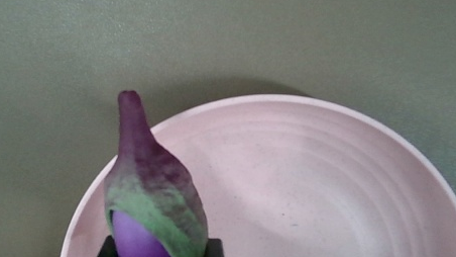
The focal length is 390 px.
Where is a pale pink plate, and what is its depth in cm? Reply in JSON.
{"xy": [324, 205], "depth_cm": 19.7}
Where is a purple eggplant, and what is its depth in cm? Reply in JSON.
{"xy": [156, 221], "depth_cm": 12.1}
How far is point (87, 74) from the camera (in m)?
0.197
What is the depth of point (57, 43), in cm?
19.6
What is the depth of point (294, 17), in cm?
19.1
